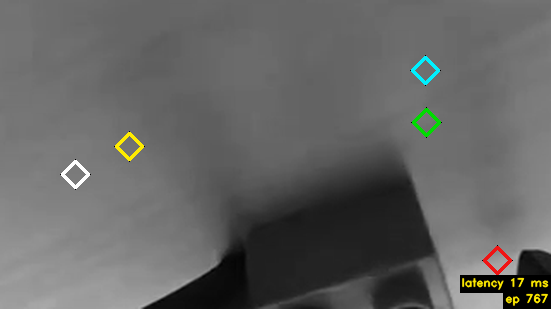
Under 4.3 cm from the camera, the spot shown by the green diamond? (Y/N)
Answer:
N
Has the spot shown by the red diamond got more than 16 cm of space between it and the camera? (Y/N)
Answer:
N
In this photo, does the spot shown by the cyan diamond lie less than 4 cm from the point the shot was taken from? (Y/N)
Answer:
N
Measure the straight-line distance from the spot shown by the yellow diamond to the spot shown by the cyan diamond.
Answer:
5 cm
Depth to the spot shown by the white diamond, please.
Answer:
9 cm
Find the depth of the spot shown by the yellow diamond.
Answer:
9 cm
